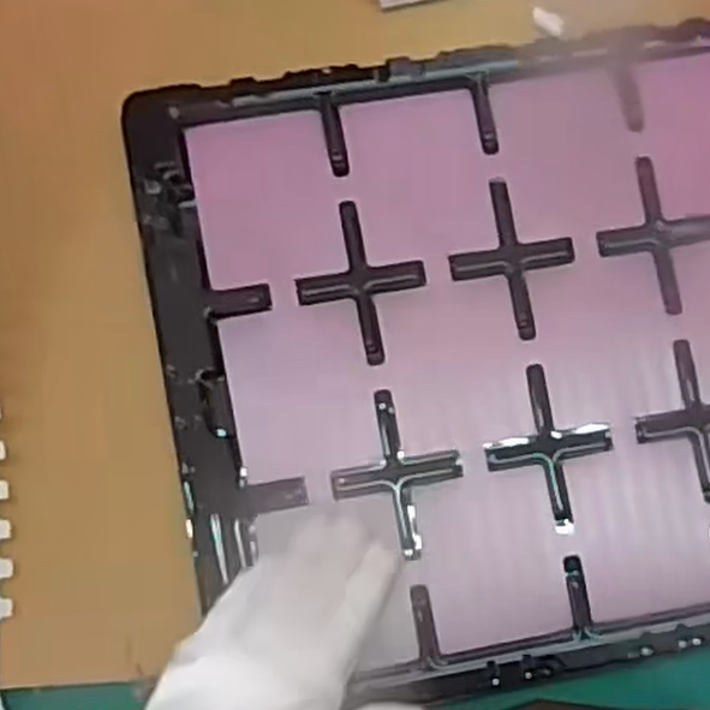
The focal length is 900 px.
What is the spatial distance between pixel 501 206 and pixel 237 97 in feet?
0.48

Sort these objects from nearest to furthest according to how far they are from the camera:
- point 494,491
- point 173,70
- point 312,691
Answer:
point 312,691 → point 494,491 → point 173,70

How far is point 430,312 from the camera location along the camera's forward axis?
0.50 meters

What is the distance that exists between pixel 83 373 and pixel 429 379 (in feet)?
0.58

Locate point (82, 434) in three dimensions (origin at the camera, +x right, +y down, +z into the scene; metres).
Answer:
(-0.135, 0.044, 0.501)

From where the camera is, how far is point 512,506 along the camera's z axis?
0.46 m

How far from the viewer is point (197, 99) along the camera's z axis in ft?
1.74

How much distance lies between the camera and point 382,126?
0.52m

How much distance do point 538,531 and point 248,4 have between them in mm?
344

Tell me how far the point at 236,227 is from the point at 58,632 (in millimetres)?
230

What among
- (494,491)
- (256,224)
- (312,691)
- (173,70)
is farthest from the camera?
(173,70)

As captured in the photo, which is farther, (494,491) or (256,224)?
(256,224)

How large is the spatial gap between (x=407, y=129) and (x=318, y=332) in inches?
4.78

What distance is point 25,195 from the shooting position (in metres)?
0.56

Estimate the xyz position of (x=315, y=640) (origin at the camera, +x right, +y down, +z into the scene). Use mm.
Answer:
(-19, 137, 429)

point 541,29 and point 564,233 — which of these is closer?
point 564,233

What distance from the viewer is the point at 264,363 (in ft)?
1.62

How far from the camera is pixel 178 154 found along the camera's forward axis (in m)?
0.53

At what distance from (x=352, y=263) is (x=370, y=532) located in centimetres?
14.4

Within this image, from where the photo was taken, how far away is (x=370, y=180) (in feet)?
1.70

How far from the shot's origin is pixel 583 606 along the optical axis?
444mm

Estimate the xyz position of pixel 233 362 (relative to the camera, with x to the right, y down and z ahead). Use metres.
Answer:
(-0.059, 0.007, 0.496)

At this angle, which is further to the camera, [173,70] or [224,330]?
[173,70]
